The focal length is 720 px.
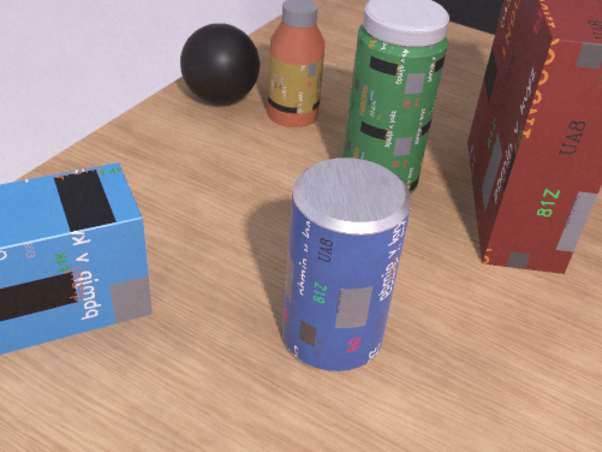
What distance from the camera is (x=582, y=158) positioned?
46.8cm

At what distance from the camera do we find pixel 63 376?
436 mm

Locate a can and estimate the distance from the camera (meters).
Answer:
(343, 261), 0.386 meters

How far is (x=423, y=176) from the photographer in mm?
617

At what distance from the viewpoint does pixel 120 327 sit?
46.8 centimetres

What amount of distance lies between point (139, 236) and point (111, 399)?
3.82 inches

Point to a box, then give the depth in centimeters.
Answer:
(11,265), 40.6 centimeters

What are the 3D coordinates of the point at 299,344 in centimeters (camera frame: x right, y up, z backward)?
(-0.1, -7.3, -44.3)

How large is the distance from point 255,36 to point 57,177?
0.404 m

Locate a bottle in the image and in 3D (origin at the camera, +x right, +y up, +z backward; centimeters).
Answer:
(296,66), at (-0.4, 13.7, -62.1)

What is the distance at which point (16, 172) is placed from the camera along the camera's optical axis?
1.908 m

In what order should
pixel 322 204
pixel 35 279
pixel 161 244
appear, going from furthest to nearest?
pixel 161 244, pixel 35 279, pixel 322 204

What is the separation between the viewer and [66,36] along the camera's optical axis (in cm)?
250.0

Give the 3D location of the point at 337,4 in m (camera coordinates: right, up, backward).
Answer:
(0.044, 0.271, -0.877)

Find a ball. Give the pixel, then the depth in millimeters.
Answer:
(220, 64), 631 millimeters

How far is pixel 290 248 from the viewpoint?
16.29 inches

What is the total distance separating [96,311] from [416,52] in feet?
0.898

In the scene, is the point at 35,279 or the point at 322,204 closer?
the point at 322,204

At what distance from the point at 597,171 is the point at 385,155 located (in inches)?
6.04

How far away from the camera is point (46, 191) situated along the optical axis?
1.429ft
